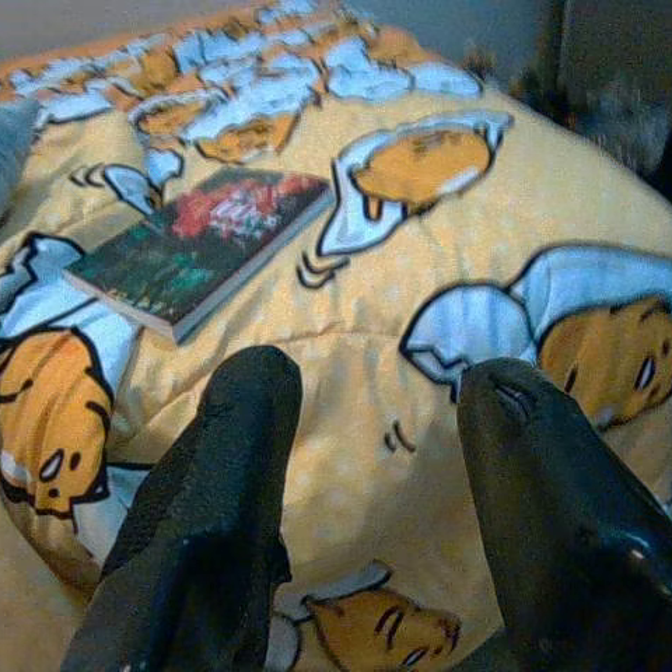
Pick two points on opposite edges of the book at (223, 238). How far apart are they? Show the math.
Physical span: about 21.0 cm
Edges: (116, 308), (317, 178)
Span in the image = sqrt((317 - 116)^2 + (308 - 178)^2) = 239 px
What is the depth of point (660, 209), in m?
0.458
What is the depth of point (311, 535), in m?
0.412
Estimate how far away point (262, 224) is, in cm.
48.3
